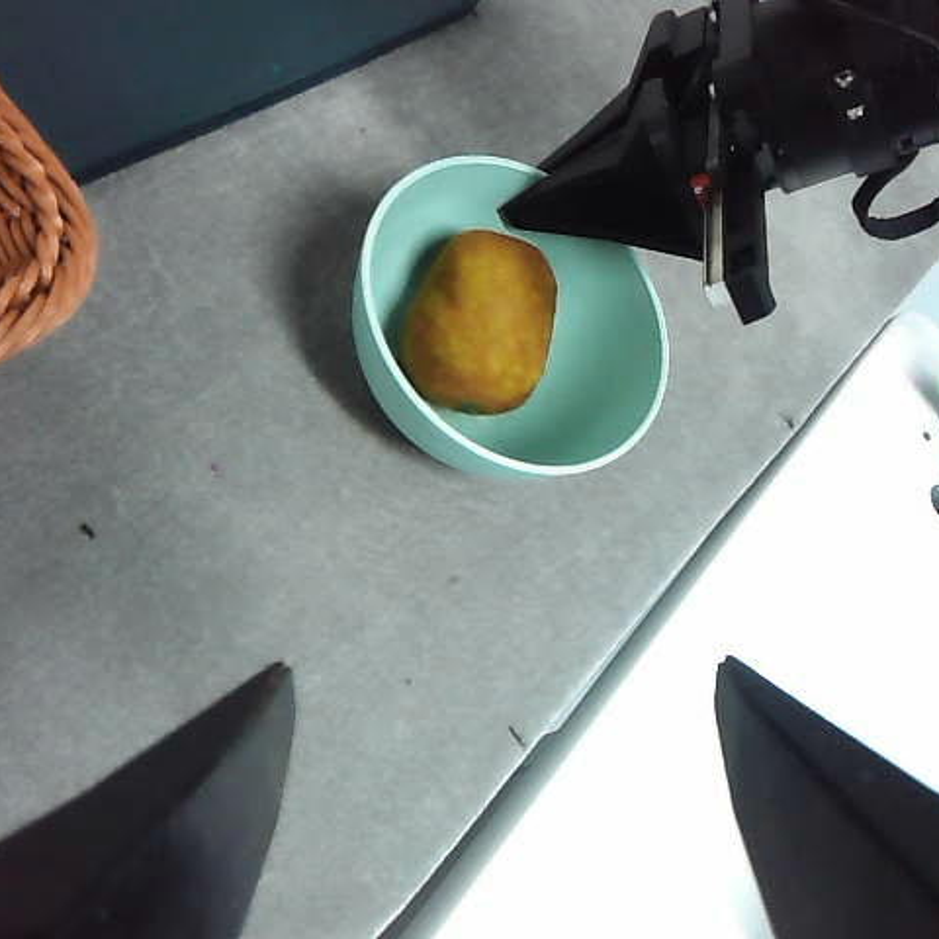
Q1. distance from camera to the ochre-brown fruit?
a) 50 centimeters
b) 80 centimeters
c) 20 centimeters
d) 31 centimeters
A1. d)

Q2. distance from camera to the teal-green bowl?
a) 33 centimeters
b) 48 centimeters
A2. a)

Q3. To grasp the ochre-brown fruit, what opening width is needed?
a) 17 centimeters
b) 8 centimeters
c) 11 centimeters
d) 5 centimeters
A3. d)

